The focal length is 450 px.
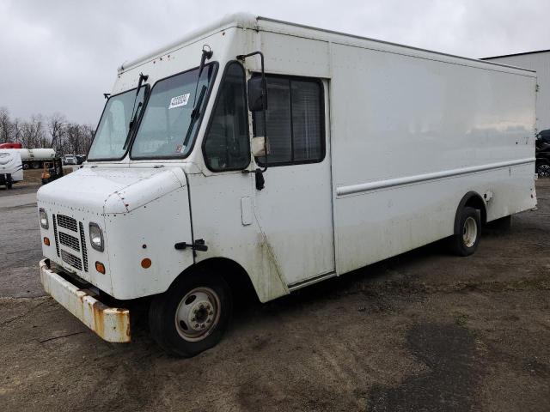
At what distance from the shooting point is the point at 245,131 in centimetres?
400

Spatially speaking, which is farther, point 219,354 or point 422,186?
point 422,186

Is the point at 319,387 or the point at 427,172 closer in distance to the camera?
the point at 319,387

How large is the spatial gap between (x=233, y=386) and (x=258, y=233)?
4.43ft

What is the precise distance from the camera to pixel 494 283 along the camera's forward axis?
18.8 feet

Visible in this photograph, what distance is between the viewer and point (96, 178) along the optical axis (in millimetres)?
4242

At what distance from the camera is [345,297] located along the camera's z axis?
213 inches

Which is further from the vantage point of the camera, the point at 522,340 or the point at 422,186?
the point at 422,186

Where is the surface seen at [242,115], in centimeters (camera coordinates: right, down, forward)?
(-28, -80, 398)

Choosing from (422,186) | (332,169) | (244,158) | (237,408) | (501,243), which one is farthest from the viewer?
(501,243)

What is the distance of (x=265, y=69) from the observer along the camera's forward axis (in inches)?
163

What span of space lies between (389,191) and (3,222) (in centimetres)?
1220

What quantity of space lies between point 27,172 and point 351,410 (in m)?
46.5

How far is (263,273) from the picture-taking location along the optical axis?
4.25 meters

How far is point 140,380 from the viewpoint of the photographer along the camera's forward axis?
367 centimetres

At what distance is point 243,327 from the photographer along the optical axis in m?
4.60

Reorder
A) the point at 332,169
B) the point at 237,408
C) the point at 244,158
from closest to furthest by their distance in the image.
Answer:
the point at 237,408 < the point at 244,158 < the point at 332,169

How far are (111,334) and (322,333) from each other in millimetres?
1990

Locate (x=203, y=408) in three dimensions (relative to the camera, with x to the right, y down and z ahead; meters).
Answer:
(-0.52, 1.46, 3.25)

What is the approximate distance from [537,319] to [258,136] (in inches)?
132

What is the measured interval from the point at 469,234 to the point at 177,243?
5.26m

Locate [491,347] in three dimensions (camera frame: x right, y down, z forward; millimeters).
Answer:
(1921, 1257, 4008)

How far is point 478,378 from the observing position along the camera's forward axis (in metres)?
3.50
